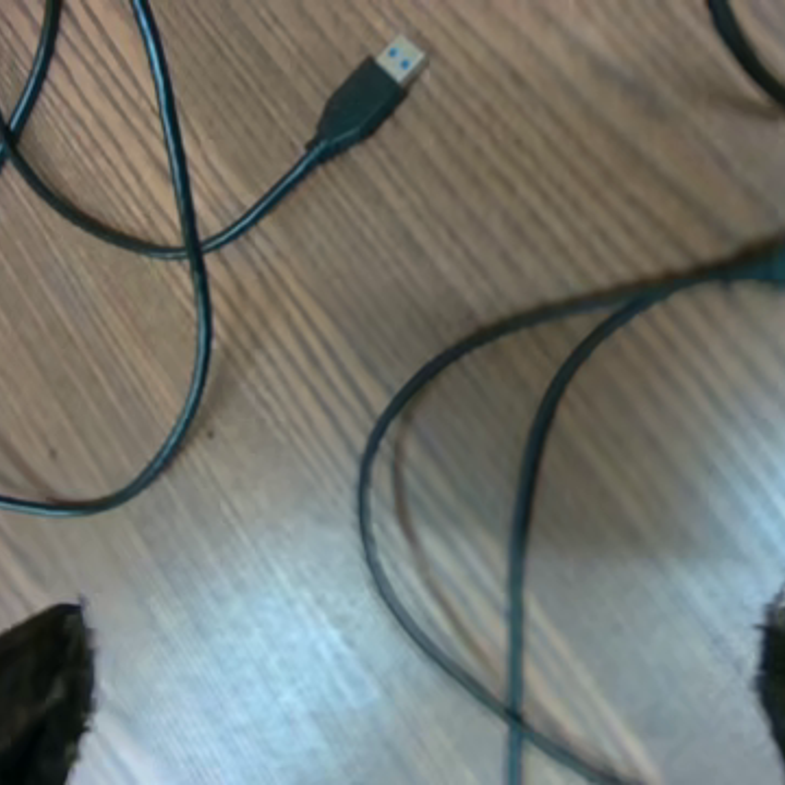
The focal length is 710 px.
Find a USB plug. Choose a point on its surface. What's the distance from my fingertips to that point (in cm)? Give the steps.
Where the fingertips would meet: pixel (424, 644), depth ≈ 9.5 cm
USB plug: pixel (369, 97), depth ≈ 22.9 cm
Ahead = object depth − fingertip depth = 22.9 − 9.5 = 13.4 cm
Right of the fingertips ≈ -1.9 cm
Down from the fingertips ≈ -13.0 cm
Distance = √(ahead² + right² + down²) = √(13.4² + (-1.9)² + (-13.0)²) = 18.8 cm
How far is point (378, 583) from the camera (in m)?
0.243
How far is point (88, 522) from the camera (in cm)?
27.6
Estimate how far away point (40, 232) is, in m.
0.275
